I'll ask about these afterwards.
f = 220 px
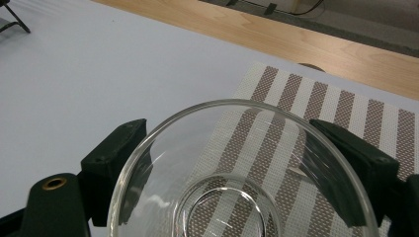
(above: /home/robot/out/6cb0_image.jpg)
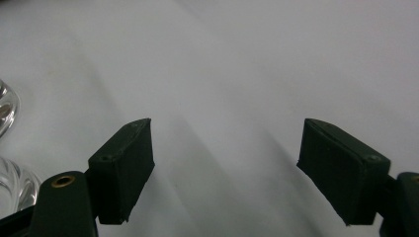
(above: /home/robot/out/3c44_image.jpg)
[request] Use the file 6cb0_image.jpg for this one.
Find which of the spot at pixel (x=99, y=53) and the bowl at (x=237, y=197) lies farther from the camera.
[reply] the spot at pixel (x=99, y=53)
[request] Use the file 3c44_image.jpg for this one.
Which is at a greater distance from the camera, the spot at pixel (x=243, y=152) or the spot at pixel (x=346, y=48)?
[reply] the spot at pixel (x=346, y=48)
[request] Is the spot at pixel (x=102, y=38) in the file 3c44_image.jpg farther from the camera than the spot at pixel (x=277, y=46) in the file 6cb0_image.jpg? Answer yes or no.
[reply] no
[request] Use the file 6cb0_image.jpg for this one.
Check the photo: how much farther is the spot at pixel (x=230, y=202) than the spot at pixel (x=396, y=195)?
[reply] around 2.4 inches
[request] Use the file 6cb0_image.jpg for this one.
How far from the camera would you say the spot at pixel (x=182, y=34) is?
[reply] around 9.1 inches
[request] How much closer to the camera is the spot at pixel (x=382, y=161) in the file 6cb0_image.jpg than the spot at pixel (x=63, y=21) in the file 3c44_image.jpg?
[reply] 5.0 inches
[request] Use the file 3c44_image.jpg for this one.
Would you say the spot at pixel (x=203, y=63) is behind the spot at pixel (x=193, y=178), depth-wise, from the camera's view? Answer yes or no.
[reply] yes
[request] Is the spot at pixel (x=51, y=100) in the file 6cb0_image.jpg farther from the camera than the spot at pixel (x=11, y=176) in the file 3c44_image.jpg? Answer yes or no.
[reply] yes
